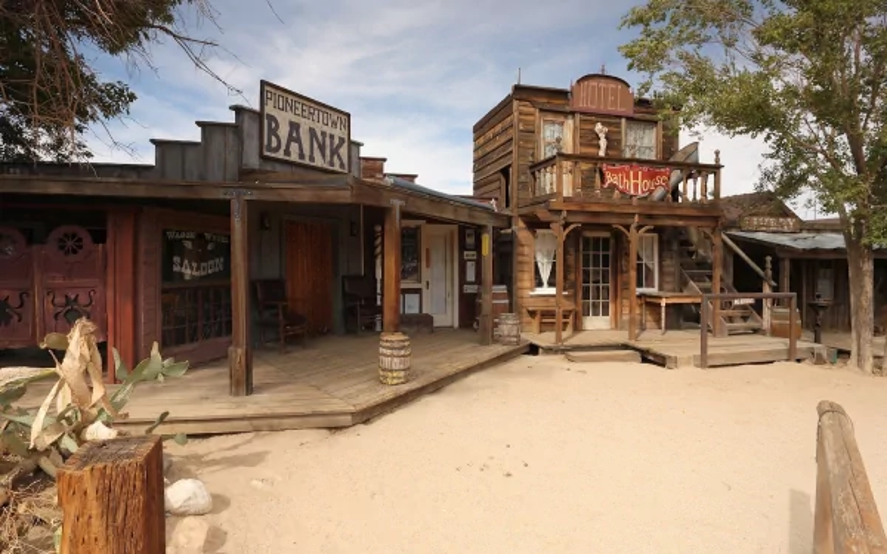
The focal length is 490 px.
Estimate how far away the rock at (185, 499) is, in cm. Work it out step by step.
Edges: (164, 496), (211, 497)
True size ≈ 30.3 cm
Size in the image = √((211 − 164)² + (497 − 496)²) = 47 px
Distance from the camera = focal length × true size / size in the image = 490 × 30.3 / 47 = 315.9 cm
